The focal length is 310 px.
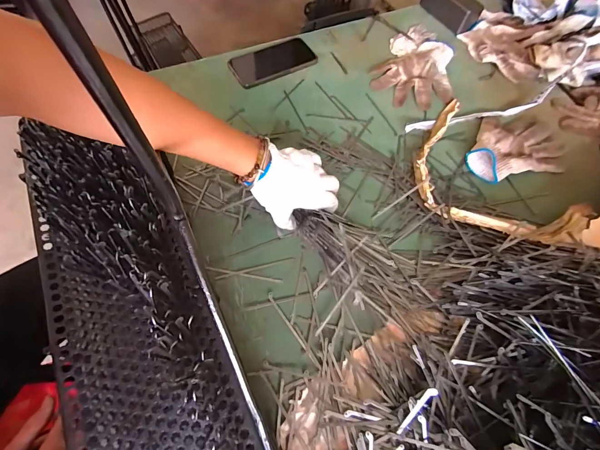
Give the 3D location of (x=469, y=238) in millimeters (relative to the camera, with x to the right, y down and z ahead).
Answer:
(248, 20, 456)

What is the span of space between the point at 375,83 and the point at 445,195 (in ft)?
0.870

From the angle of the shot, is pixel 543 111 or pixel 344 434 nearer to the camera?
pixel 344 434

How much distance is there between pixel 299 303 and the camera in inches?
15.92

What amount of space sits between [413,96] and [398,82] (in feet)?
0.155

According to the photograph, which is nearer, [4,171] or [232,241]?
[232,241]

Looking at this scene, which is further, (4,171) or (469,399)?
(4,171)

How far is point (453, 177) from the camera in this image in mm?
517

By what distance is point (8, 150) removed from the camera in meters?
1.347

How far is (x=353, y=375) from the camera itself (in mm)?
367

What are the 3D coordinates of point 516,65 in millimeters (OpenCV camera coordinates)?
(439, -324, 633)

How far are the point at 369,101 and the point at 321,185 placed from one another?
0.266m

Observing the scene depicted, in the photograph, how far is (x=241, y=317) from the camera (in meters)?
0.391

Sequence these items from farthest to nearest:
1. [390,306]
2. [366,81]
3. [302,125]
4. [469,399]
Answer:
1. [366,81]
2. [302,125]
3. [390,306]
4. [469,399]

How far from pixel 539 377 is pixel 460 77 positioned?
537 mm

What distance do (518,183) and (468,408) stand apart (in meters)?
0.367

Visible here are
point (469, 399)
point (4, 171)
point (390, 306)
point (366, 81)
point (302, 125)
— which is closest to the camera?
point (469, 399)

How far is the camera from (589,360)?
32.9cm

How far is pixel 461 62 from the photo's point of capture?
24.95 inches

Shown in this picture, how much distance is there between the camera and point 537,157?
1.726 ft

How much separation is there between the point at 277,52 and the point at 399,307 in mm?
516

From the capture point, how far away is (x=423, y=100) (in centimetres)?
57.8

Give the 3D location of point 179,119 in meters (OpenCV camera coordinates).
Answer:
(-0.110, -0.097, 0.285)
